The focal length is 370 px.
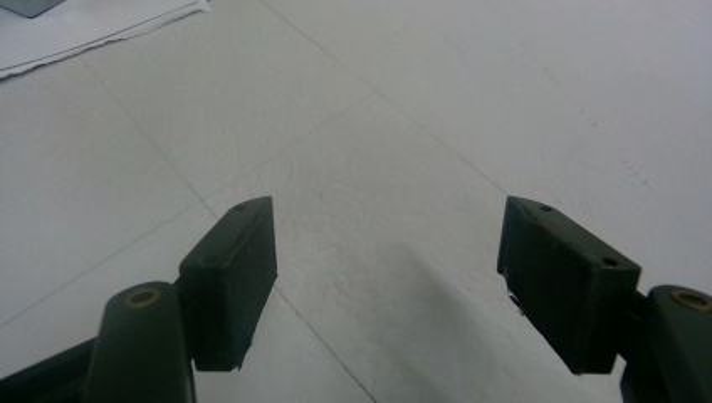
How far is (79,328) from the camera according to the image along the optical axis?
0.107 m

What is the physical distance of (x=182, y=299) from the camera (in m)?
0.067

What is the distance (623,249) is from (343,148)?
0.393ft

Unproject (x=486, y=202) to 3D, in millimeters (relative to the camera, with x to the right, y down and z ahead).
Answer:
(53, 1, 148)

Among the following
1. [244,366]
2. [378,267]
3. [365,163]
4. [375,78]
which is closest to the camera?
[244,366]

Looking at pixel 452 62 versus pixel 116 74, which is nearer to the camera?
pixel 116 74

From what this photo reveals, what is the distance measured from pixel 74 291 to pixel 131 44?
0.117 meters

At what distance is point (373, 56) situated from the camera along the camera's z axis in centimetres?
18.5

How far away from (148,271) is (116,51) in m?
0.112

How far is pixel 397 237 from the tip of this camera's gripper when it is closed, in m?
0.025

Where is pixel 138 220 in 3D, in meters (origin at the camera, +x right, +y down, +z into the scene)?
(-0.076, 0.007, 0.127)

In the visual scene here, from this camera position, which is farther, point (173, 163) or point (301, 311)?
point (173, 163)

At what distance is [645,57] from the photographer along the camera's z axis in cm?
21.3

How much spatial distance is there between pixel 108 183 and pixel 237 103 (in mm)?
59

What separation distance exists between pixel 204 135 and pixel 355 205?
6.8 centimetres

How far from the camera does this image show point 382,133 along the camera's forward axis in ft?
0.523

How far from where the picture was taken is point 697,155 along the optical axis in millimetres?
177

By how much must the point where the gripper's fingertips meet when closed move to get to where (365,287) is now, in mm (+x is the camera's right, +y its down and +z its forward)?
(-5, 23, 12)

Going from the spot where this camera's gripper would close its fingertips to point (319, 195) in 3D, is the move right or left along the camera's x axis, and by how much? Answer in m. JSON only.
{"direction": "left", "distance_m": 0.022}

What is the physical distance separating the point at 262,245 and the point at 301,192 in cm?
5.4

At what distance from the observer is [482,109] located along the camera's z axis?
175mm

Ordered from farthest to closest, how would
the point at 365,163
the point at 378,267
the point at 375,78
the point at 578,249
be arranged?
the point at 375,78 → the point at 365,163 → the point at 378,267 → the point at 578,249

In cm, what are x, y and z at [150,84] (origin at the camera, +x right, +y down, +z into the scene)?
(-8.9, -5.1, 15.8)

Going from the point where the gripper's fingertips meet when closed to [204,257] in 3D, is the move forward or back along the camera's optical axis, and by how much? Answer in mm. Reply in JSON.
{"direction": "back", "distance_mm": 44}

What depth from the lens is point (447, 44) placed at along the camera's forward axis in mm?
198

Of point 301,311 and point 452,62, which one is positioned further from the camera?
point 452,62

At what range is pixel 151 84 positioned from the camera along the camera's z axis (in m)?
0.158
